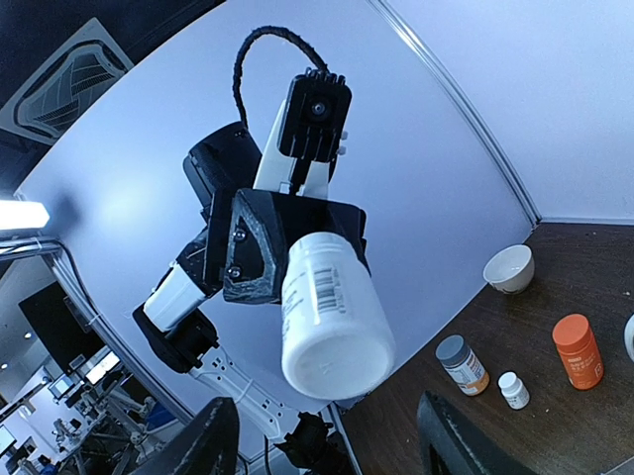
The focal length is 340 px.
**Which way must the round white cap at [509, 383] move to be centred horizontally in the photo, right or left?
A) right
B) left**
B)

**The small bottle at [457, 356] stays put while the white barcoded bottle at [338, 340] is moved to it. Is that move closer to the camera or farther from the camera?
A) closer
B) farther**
B)

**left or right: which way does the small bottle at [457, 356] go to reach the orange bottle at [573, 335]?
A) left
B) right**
B)

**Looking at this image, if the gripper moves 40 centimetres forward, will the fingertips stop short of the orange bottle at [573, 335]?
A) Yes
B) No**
B)

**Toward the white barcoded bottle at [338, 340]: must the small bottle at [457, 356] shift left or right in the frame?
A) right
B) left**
B)

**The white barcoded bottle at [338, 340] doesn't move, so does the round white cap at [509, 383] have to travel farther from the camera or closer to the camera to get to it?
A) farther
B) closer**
B)

